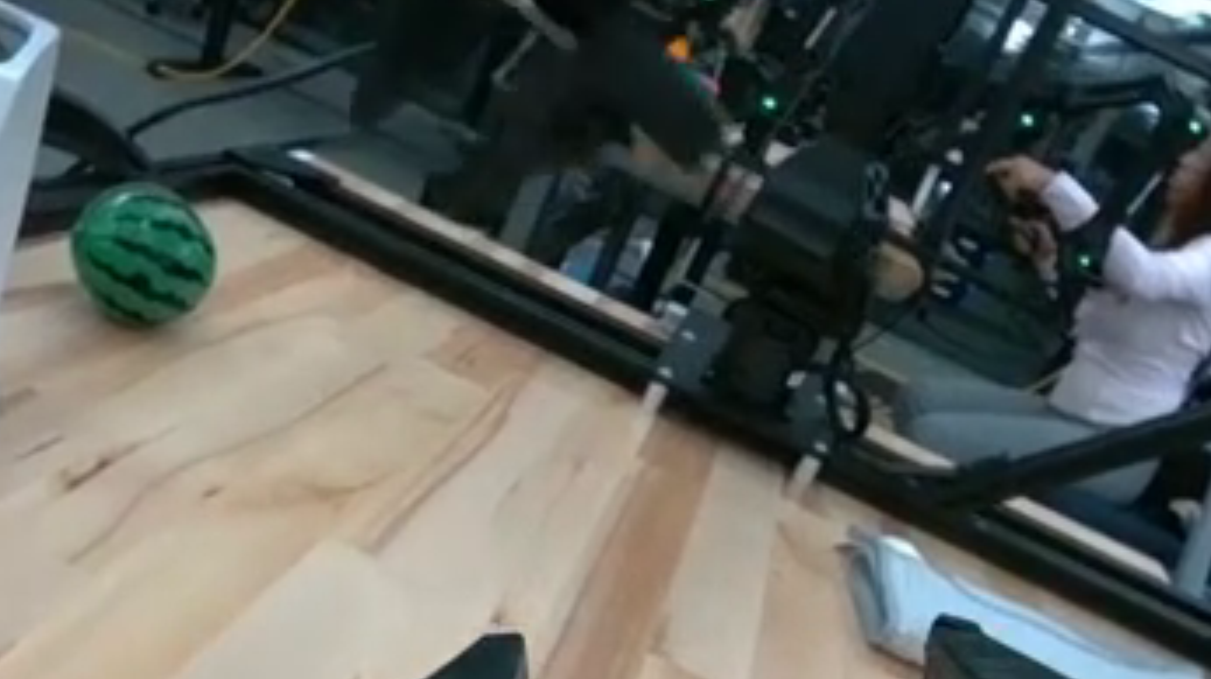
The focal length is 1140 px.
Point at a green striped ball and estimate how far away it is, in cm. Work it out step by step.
Position in the image: (138, 229)
Edge pixels: (112, 193), (173, 315)
Size in pixels = sqrt((173 - 112)**2 + (315 - 193)**2) = 136 px
Physical size ~ 6.0 cm
Distance from the camera = focal length * physical size / size in pixels = 1140 * 6.0 / 136 = 50.3 cm
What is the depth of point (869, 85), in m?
0.652
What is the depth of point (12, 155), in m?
0.325
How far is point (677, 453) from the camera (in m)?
0.673
